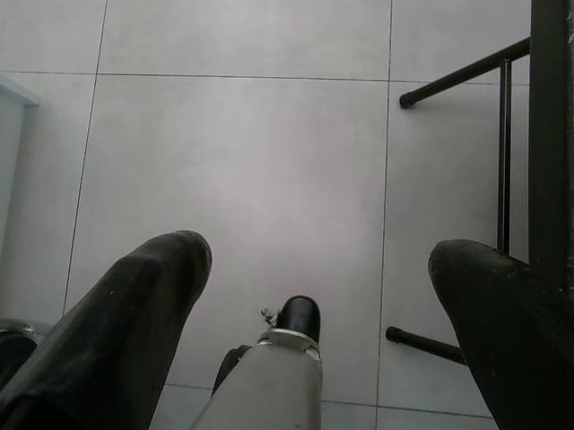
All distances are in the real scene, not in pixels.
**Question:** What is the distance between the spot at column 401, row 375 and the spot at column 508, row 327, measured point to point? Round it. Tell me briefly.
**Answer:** roughly 25 inches

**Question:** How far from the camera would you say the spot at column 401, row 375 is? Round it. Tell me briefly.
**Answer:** About 24 inches.

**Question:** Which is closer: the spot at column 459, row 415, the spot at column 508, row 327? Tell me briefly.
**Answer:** The spot at column 508, row 327.

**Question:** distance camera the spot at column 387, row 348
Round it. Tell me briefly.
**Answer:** I'd say 25 inches.

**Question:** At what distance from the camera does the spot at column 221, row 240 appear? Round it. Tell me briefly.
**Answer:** The depth is 26 inches.

